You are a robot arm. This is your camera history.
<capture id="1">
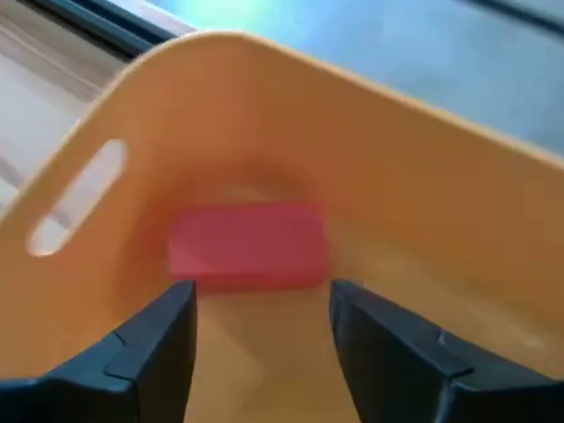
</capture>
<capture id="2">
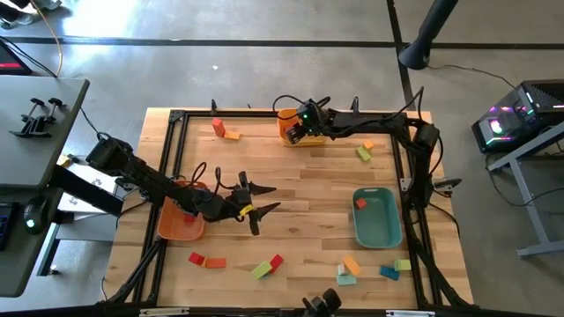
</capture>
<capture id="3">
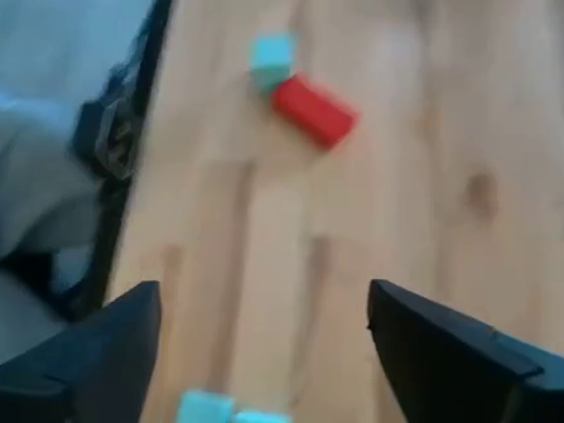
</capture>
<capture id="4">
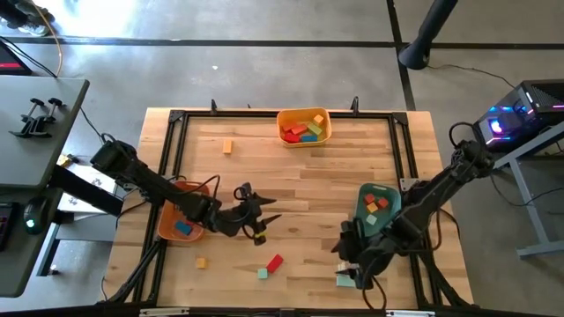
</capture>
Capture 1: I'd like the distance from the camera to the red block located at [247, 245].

6.2 in or so.

